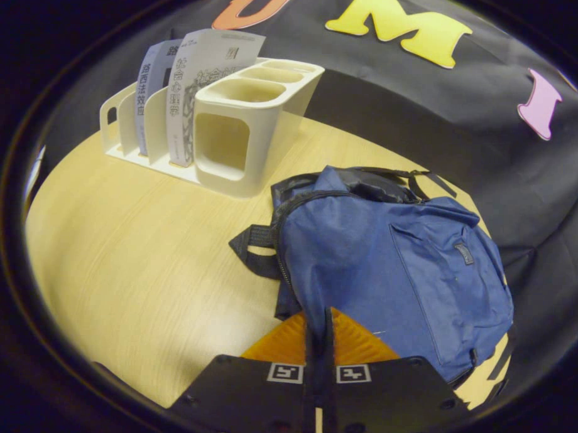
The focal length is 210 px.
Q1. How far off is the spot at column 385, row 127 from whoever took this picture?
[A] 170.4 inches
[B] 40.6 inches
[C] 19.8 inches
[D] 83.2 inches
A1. [C] 19.8 inches

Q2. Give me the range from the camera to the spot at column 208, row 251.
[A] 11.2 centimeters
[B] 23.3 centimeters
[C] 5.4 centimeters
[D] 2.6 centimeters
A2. [B] 23.3 centimeters

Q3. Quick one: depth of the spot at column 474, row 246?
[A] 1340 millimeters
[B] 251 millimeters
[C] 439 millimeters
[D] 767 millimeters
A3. [B] 251 millimeters

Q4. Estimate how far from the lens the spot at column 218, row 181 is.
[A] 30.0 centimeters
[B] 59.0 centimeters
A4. [A] 30.0 centimeters

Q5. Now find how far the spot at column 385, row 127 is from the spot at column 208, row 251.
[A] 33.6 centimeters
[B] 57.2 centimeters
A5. [B] 57.2 centimeters

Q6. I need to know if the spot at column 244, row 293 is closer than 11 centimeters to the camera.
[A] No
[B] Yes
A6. [A] No

